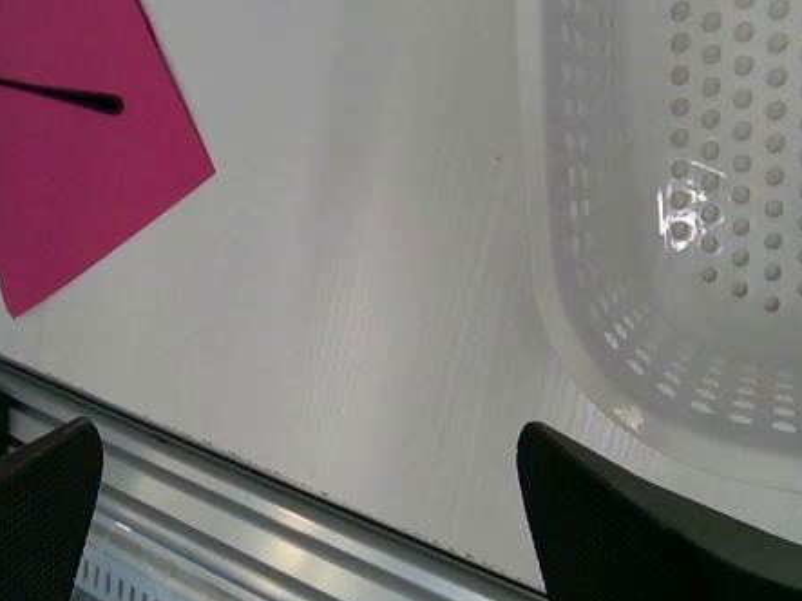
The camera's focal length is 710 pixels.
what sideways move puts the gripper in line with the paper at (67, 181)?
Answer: Left 15.9 centimeters
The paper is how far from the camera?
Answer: 45.5 centimeters
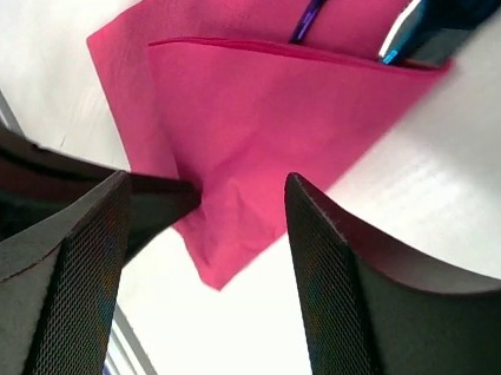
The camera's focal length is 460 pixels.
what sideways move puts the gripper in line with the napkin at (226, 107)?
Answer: Right 0.8 centimeters
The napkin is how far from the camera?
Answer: 20.9 centimeters
